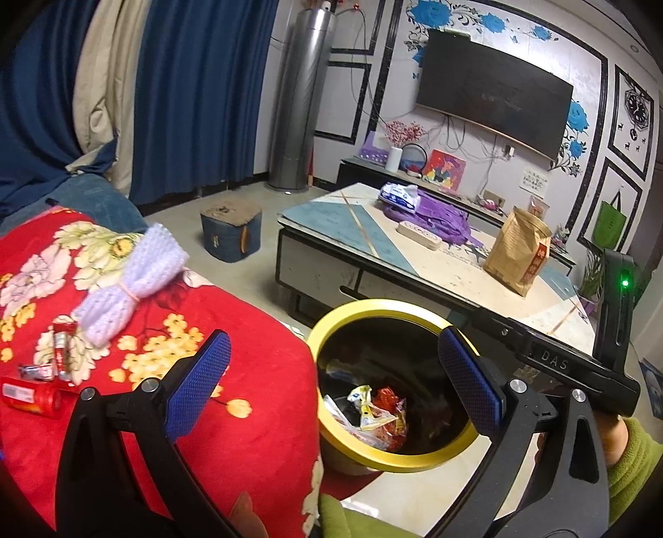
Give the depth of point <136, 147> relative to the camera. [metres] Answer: about 1.16 meters
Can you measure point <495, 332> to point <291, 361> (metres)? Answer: about 0.17 meters
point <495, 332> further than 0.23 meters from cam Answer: no
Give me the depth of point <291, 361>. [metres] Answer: about 0.21 meters
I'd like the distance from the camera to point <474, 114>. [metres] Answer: about 1.46 meters
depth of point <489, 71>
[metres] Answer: about 1.23 meters
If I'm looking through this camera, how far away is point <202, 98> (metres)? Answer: about 1.37 meters
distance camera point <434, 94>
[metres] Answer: about 1.55 meters
